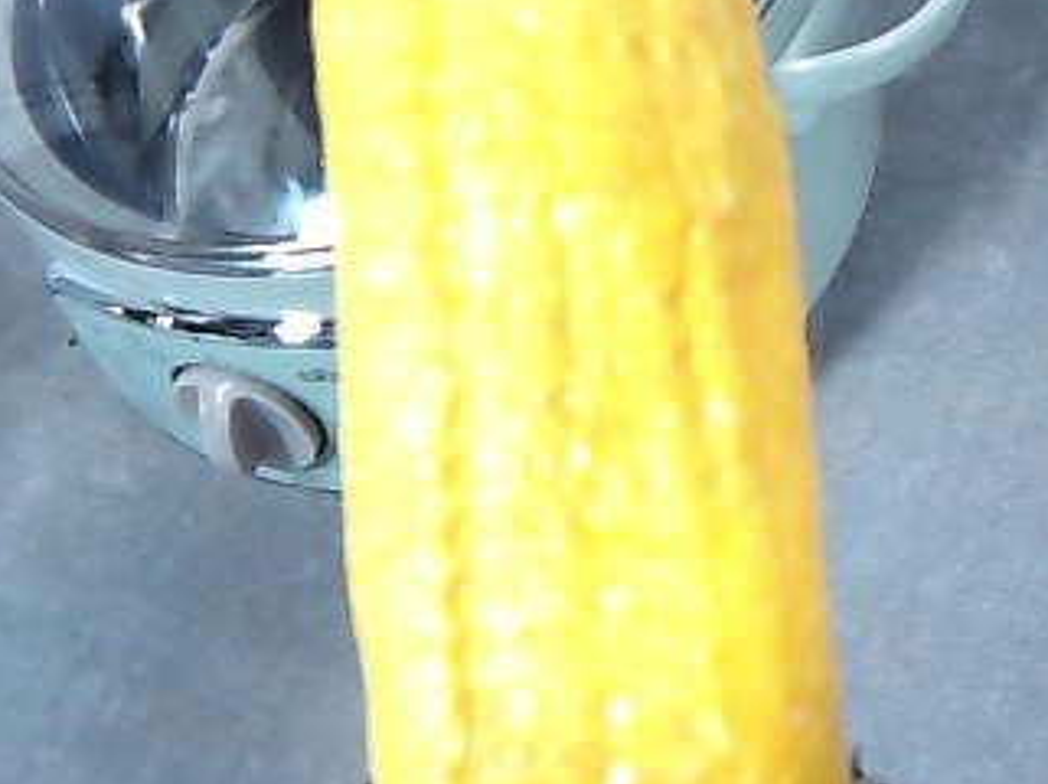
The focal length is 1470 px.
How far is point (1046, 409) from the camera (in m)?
0.418
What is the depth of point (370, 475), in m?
0.105
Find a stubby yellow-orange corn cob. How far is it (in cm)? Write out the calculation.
Location: (576, 409)
Opposite edges: (348, 535), (817, 507)
Size in the image = √((817 − 348)² + (535 − 507)²) = 470 px
Real size ≈ 3.4 cm
Depth = focal length × real size / size in the image = 1470 × 3.4 / 470 = 10.6 cm
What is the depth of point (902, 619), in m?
0.400
